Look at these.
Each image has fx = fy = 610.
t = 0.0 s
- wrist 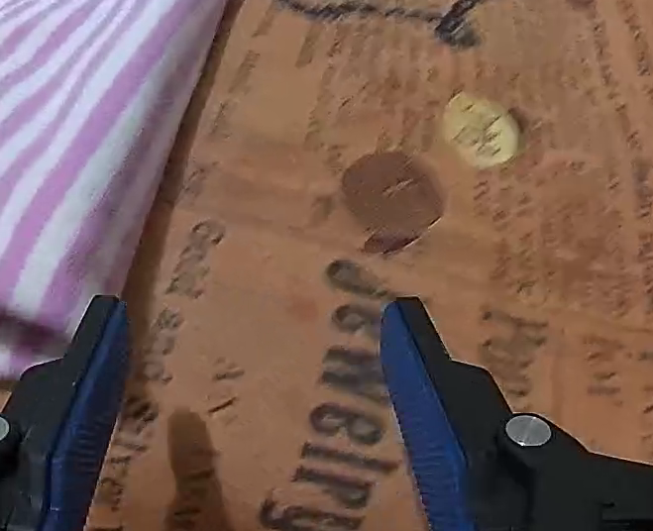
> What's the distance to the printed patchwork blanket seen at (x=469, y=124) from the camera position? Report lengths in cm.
around 23.3 centimeters
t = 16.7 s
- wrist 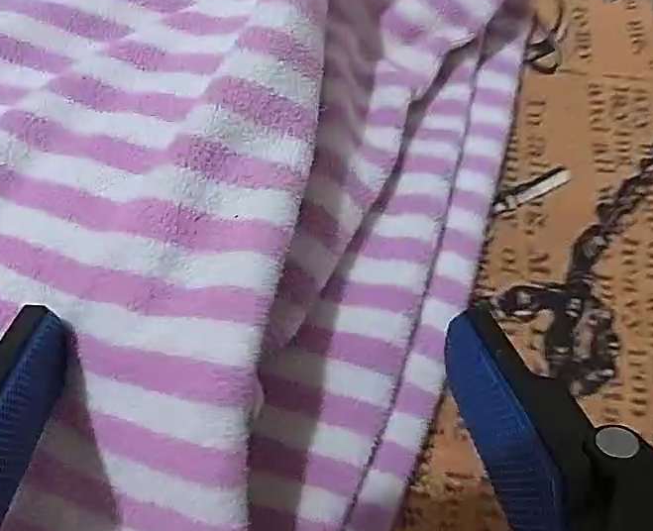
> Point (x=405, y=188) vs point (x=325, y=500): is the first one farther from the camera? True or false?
true
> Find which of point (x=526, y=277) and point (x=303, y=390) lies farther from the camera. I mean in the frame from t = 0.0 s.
point (x=526, y=277)
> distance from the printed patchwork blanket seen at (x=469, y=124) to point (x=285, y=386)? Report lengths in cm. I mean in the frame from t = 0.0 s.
around 13.2 centimeters
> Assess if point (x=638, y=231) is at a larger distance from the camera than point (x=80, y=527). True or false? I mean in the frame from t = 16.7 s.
true
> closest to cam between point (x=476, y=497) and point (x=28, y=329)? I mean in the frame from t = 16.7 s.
point (x=28, y=329)
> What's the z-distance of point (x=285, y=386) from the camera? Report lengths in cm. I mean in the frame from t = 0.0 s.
around 15.9 centimeters
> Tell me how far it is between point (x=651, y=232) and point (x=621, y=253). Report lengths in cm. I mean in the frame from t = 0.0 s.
around 1.9 centimeters
